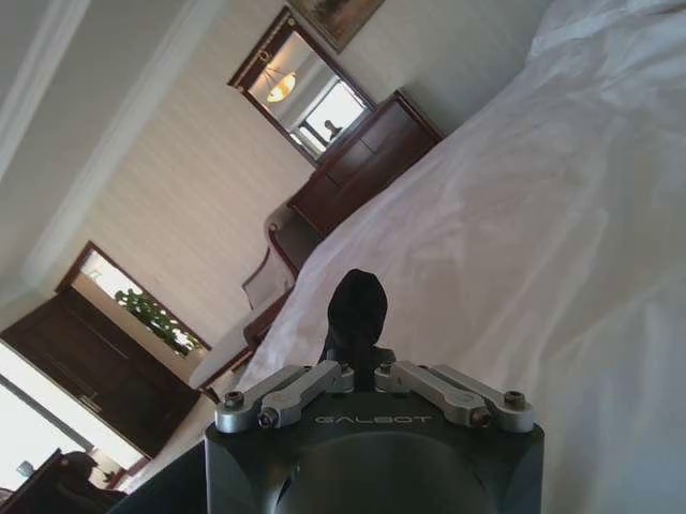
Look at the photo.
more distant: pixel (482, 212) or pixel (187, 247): Pixel (187, 247)
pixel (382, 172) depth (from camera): 2.95 meters
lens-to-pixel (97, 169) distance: 3.84 meters
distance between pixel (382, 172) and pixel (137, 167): 2.33 meters
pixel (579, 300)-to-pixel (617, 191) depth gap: 0.07 meters
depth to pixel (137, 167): 3.84 meters
